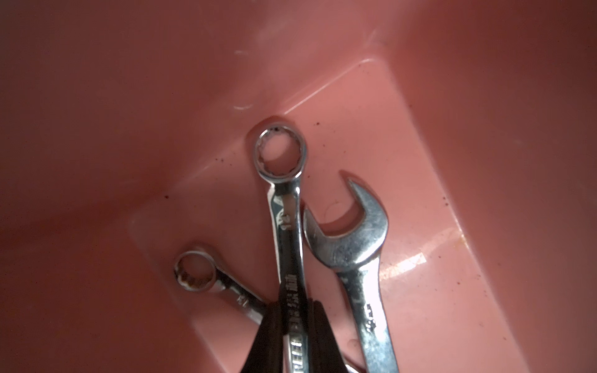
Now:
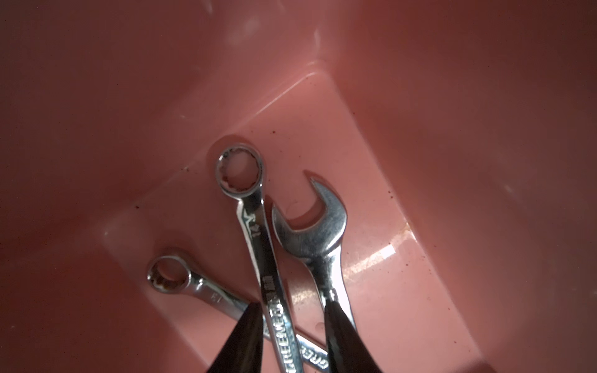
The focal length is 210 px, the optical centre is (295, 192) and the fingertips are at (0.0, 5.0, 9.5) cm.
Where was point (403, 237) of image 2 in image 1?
[457, 250]
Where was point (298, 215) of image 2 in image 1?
[333, 219]
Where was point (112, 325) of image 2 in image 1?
[132, 324]
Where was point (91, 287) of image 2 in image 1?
[112, 280]
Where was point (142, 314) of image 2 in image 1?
[163, 313]
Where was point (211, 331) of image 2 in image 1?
[235, 338]
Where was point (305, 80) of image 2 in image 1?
[358, 67]
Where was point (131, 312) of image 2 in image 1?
[152, 310]
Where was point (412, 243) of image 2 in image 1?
[467, 258]
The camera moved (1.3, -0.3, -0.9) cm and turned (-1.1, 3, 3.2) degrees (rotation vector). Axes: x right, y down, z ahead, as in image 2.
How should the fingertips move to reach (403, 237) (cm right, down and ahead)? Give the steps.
In image 1: (457, 250)
Lens distortion: small
With the camera's turn undone = (457, 250) rotated by (1.1, -3, -3.2) degrees = (442, 235)
Disparity in x = 442 - 403 = 39 px
Pixels from centre = 442 - 295 = 147 px
Depth = (focal length * move right - pixels from centre * move ahead) / disparity = (210 * 1.3 - 147 * (-0.9)) / 39 = (273 - (-132.3)) / 39 = 405.3 / 39 = 10.4 cm
Right of the camera = (x - centre x) * depth / focal length = (403 - 295) * 10.4 / 210 = 5.3 cm
Down from the camera = (y - centre y) * depth / focal length = (237 - 192) * 10.4 / 210 = 2.2 cm
From the fingertips = (right, down, depth) - fingertips = (5.3, 2.2, 10.4) - (0.0, 5.0, 9.5) = (5.3, -2.8, 0.9) cm
Is that point where the fingertips would close? no
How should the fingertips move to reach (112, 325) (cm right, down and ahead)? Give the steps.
In image 1: (132, 324)
Lens distortion: small
With the camera's turn undone = (132, 324) rotated by (1.1, -3, -3.2) degrees = (124, 333)
Disparity in x = 124 - 112 = 12 px
Pixels from centre = 124 - 295 = -171 px
Depth = (focal length * move right - pixels from centre * move ahead) / disparity = (210 * 1.3 - (-171) * (-0.9)) / 12 = (273 - 153.9) / 12 = 119.1 / 12 = 9.9 cm
Right of the camera ~ -8.7 cm
Down from the camera ~ 5.9 cm
From the fingertips = (right, down, depth) - fingertips = (-8.7, 5.9, 9.9) - (0.0, 5.0, 9.5) = (-8.7, 0.9, 0.4) cm
Is that point where the fingertips would close? no
